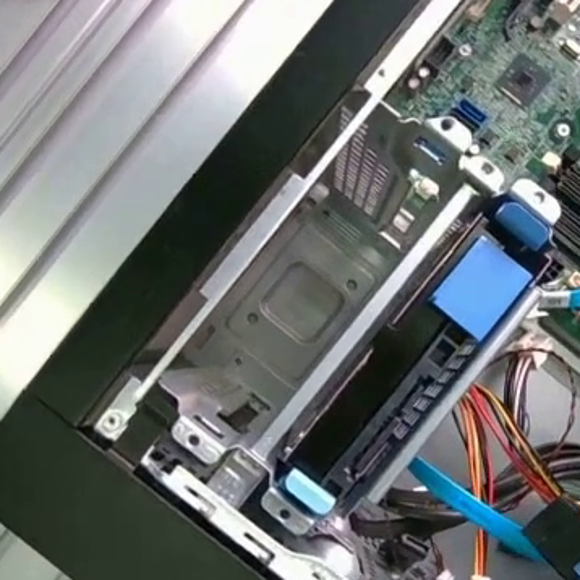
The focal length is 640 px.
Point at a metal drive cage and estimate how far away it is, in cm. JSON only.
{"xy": [290, 298], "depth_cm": 35.4}
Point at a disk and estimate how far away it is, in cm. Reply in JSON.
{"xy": [407, 400], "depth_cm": 20.3}
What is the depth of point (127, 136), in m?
0.354
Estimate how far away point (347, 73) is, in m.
0.182
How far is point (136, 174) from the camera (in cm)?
35.5
